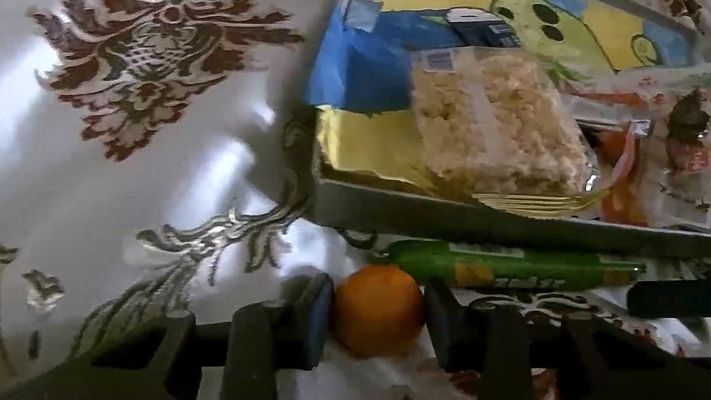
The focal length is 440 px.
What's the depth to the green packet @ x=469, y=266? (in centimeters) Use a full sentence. In this image, the depth of the green packet @ x=469, y=266 is roughly 17.8 cm.
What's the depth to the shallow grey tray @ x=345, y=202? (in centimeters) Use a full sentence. In this image, the depth of the shallow grey tray @ x=345, y=202 is roughly 17.2 cm.
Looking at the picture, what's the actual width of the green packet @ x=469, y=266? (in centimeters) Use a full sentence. The estimated width of the green packet @ x=469, y=266 is 1.8 cm.
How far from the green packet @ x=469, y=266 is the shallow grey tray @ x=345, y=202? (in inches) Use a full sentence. The green packet @ x=469, y=266 lies at a distance from the shallow grey tray @ x=345, y=202 of about 2.3 in.
